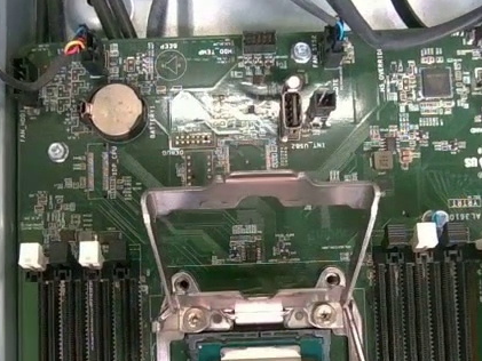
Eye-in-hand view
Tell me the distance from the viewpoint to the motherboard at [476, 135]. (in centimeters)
17.3 centimeters.
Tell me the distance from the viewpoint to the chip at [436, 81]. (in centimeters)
17.4 centimeters.
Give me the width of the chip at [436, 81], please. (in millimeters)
12 millimeters.
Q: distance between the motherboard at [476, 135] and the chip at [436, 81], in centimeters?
2.6 centimeters.
